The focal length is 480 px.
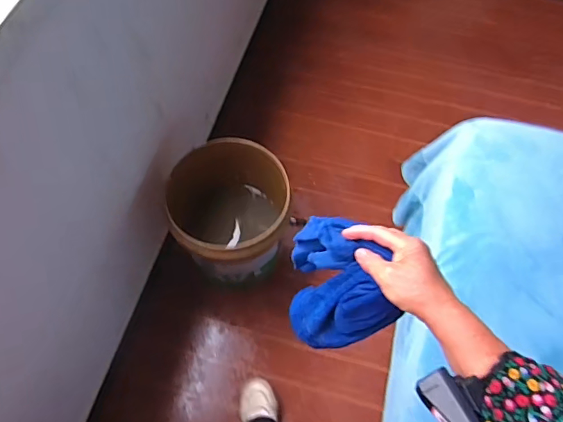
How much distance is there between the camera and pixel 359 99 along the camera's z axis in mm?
1781

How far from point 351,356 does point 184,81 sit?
2.892 ft

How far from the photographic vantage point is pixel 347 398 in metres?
1.258

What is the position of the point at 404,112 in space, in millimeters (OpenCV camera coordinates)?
(445, -358, 1731)

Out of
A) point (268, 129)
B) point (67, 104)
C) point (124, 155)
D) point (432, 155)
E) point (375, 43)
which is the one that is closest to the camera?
point (67, 104)

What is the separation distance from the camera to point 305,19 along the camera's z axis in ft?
6.459

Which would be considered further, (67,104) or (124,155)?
(124,155)

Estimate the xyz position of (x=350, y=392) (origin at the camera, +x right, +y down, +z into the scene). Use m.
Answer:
(0.181, 0.478, 1.260)

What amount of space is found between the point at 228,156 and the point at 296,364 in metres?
0.597

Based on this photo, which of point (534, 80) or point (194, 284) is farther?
point (534, 80)

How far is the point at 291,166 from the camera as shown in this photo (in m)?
1.605

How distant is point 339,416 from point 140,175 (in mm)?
795

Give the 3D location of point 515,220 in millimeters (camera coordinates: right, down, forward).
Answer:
(476, 19, 973)

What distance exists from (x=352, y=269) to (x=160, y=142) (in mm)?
807

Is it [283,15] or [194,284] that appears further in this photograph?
[283,15]

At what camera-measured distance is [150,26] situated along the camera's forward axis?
3.475 ft

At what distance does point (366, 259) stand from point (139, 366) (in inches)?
40.65

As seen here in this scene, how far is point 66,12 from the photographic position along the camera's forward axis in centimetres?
74.7

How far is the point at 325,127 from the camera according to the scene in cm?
169.0

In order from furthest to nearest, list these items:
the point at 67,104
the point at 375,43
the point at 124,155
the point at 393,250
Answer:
the point at 375,43 > the point at 124,155 > the point at 67,104 > the point at 393,250

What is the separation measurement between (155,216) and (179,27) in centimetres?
50.4

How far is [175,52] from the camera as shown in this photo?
4.086ft

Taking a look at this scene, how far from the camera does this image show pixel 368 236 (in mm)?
524
